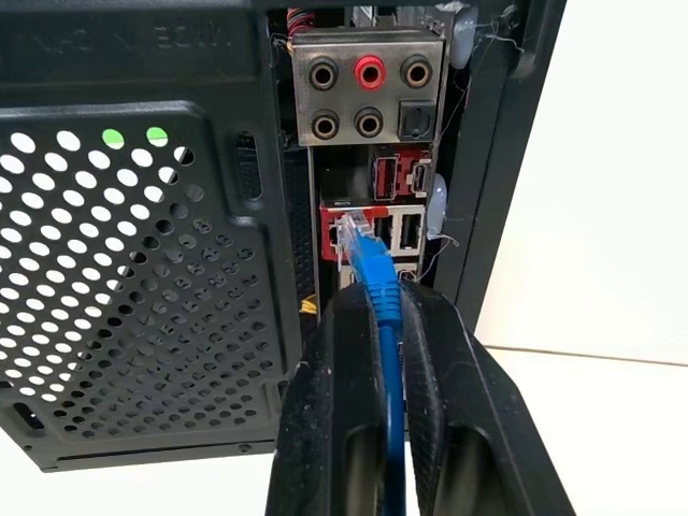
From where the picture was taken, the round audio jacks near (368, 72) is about 10.8 cm away.
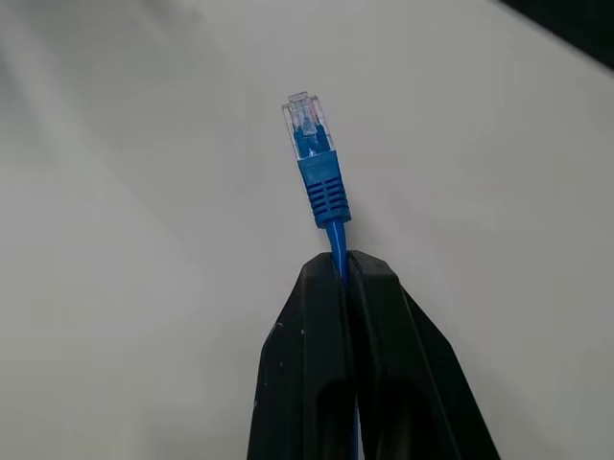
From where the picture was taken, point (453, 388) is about 6.0 cm away.
